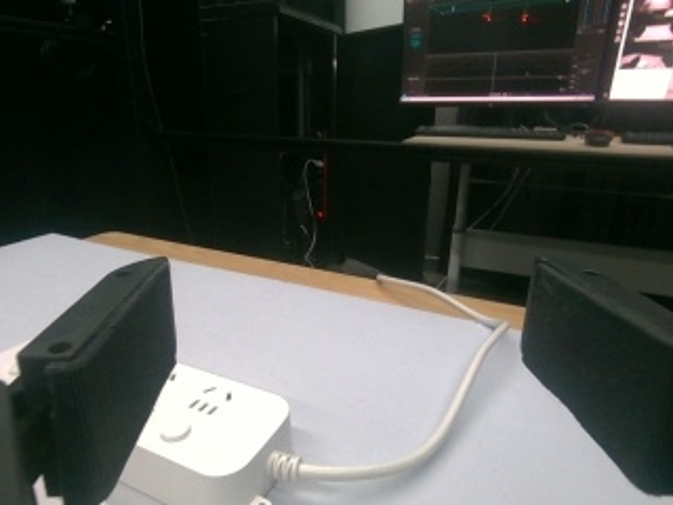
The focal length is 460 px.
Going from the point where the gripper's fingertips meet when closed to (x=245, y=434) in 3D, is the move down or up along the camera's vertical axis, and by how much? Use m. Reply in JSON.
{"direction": "down", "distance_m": 0.087}

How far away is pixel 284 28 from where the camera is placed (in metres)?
1.651

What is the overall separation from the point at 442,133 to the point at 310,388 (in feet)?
4.400

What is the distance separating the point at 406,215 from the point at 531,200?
0.517 m

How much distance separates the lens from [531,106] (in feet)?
5.151

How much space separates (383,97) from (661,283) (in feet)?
4.224

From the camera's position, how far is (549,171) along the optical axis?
1941mm

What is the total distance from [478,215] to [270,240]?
96.9cm

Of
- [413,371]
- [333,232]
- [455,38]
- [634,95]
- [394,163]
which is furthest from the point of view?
[333,232]

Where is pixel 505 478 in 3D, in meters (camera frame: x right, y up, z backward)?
(0.092, -0.124, -0.256)

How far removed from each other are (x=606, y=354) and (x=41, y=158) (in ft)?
5.089

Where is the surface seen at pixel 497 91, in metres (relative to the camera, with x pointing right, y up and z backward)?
(0.540, 0.545, -1.589)

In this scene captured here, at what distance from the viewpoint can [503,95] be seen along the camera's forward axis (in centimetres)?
158.5

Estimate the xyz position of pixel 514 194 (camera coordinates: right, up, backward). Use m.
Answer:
(0.756, 0.248, -2.021)

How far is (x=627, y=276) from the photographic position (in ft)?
5.604

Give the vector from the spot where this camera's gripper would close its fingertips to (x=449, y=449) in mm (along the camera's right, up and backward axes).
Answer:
(66, -108, -163)

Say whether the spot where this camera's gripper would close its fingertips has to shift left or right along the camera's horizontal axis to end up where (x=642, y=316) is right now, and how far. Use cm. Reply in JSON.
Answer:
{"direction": "right", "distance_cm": 4.8}

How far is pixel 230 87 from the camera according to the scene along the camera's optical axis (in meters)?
1.663

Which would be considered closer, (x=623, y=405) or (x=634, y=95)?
(x=623, y=405)

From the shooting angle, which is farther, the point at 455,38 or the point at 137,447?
the point at 455,38

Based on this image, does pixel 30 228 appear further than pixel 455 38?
No

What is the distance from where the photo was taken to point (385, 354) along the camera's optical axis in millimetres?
376

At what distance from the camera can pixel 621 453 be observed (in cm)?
7.5

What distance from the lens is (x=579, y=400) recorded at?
8.5cm

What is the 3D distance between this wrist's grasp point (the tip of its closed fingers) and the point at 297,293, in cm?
38.0

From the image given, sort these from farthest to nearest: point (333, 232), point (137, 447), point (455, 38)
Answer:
1. point (333, 232)
2. point (455, 38)
3. point (137, 447)

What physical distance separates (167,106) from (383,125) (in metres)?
0.990
